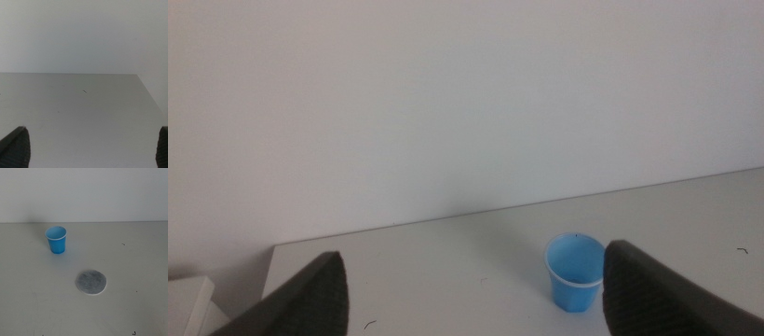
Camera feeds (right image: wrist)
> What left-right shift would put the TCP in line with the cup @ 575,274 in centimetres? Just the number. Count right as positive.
12.8
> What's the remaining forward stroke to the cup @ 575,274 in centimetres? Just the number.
32.4
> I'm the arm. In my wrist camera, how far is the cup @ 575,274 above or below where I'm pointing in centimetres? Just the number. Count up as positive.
-23.6
